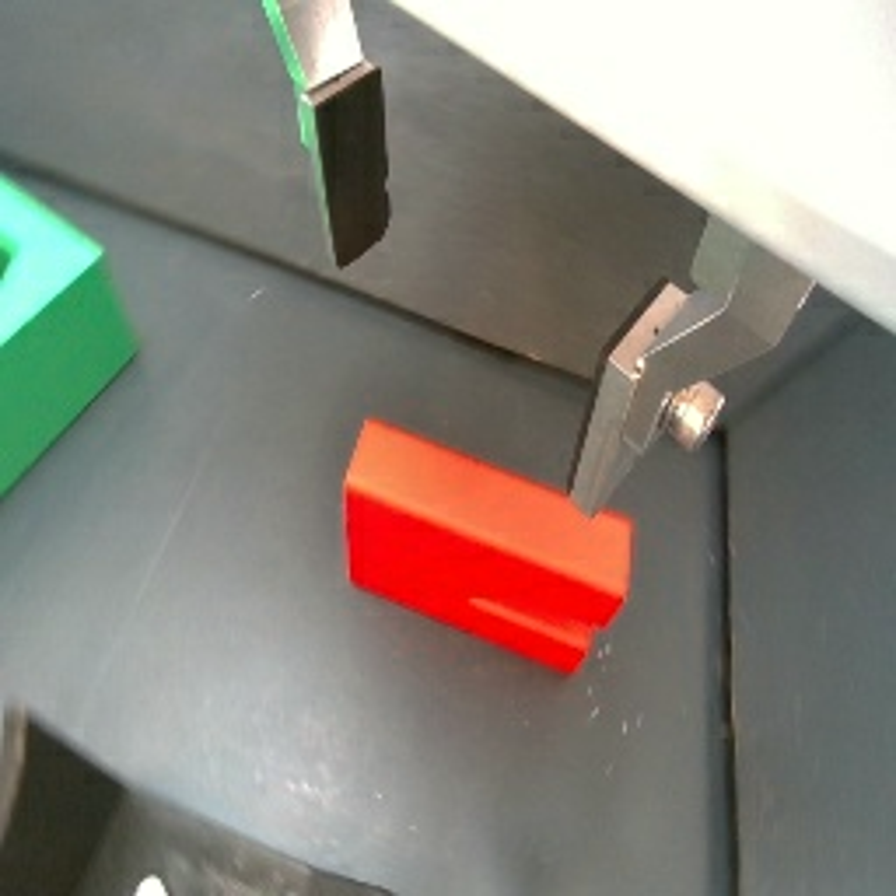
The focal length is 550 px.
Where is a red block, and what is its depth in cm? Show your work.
Location: (502, 558)
Edges: (347, 499), (621, 605)
Size in pixels = √((621 − 347)² + (605 − 499)²) = 294 px
Physical size ≈ 9.9 cm
Depth = focal length × physical size ÷ size in pixels = 550 × 9.9 ÷ 294 = 18.5 cm
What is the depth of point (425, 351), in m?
0.30
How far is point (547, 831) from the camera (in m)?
0.20
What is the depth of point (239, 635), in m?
0.23
